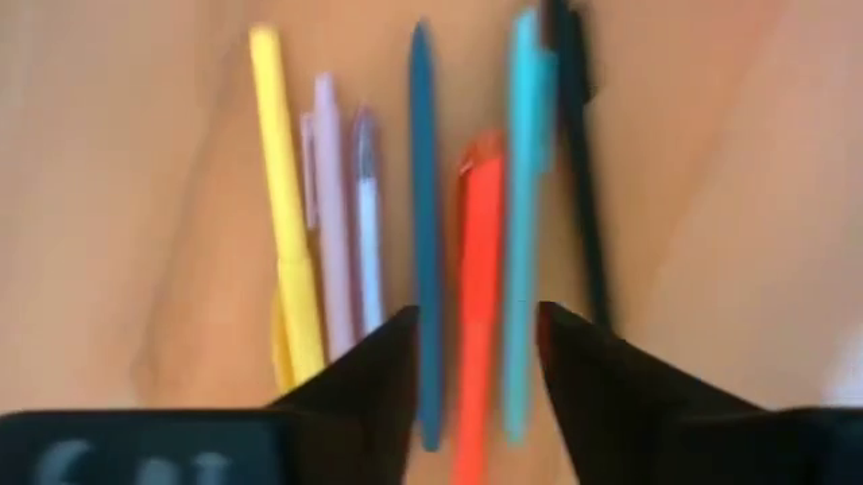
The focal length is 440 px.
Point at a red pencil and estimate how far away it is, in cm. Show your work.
Position in the image: (483, 159)
Edge pixels: (461, 307), (495, 308)
Apparent span = sqrt((495 - 461)**2 + (308 - 307)**2) = 34 px
Physical span ~ 1.1 cm
Distance = focal length * physical span / apparent span = 440 * 1.1 / 34 = 14.2 cm
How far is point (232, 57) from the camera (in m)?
0.144
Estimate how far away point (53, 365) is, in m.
0.160
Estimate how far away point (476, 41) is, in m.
0.141
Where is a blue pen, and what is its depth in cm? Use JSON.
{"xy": [531, 62], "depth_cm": 13.4}
